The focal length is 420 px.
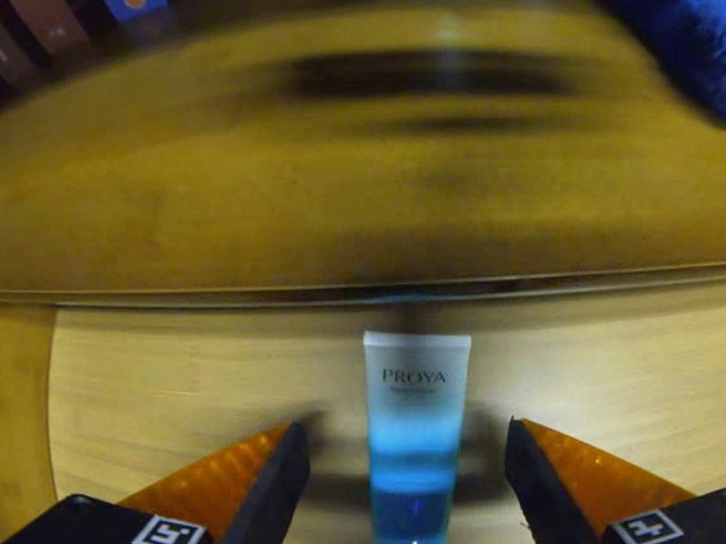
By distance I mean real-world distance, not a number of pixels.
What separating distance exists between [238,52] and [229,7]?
0.183 ft

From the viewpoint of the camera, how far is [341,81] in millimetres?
106

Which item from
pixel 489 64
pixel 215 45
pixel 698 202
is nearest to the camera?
pixel 698 202

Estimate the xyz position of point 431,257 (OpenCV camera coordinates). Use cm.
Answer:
(1.3, -0.3, 8.0)

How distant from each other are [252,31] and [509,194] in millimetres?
120

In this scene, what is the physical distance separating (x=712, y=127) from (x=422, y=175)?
0.087 metres

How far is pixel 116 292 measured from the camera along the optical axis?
0.294 ft

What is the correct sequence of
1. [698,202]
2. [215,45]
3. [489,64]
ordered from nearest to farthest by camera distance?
[698,202], [489,64], [215,45]

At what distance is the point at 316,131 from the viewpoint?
99mm

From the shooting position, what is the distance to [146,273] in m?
0.090

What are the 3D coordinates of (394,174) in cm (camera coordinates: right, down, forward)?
(0.7, -2.4, 8.9)

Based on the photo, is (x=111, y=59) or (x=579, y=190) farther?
(x=111, y=59)

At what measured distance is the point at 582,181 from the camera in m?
0.081

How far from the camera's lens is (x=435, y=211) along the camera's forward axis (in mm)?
84

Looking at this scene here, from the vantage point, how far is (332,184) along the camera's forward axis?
0.091m

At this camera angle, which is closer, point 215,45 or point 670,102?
point 670,102

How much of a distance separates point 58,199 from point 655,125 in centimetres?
17.8

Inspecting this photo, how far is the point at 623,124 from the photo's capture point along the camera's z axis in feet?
0.280

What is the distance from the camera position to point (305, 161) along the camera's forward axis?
95 mm

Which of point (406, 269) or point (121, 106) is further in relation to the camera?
point (121, 106)

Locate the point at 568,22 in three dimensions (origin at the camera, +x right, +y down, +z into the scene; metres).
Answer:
(0.068, -0.099, 0.108)

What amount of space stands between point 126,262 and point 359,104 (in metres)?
0.074

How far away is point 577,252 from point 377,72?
0.254 feet
